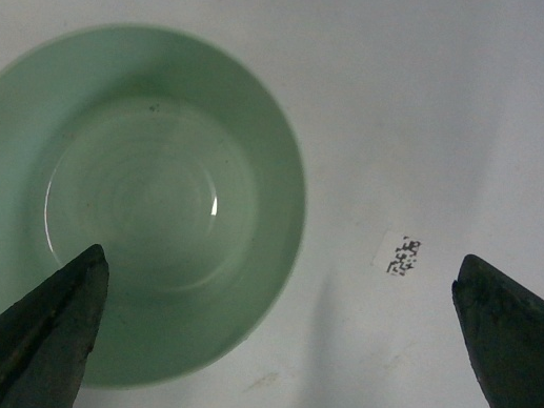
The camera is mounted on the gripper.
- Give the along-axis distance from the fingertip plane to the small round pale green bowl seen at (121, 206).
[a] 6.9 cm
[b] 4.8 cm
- [a] 6.9 cm
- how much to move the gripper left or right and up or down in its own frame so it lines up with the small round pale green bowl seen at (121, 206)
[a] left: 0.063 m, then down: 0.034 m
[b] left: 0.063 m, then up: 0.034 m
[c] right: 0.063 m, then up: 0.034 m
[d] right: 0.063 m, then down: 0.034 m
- [a] left: 0.063 m, then down: 0.034 m
